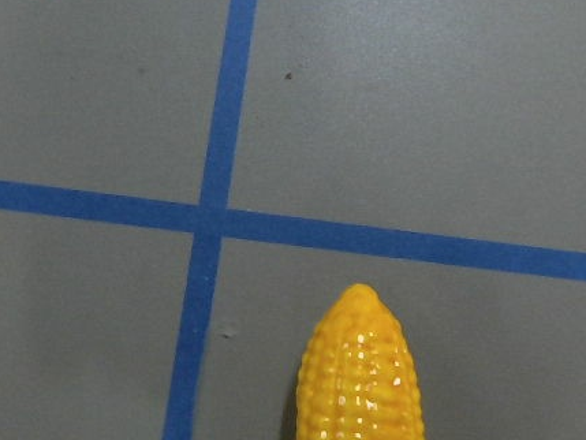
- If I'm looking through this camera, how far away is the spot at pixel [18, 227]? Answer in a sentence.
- In camera coordinates, the spot at pixel [18, 227] has a depth of 22.1 centimeters.
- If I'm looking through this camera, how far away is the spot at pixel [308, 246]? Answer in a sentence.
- In camera coordinates, the spot at pixel [308, 246] has a depth of 22.3 centimeters.
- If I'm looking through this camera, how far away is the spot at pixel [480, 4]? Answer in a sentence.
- In camera coordinates, the spot at pixel [480, 4] has a depth of 23.6 centimeters.
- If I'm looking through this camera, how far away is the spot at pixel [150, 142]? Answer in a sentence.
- In camera coordinates, the spot at pixel [150, 142] has a depth of 22.6 centimeters.
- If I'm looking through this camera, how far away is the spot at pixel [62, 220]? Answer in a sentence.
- In camera coordinates, the spot at pixel [62, 220] has a depth of 22.2 centimeters.
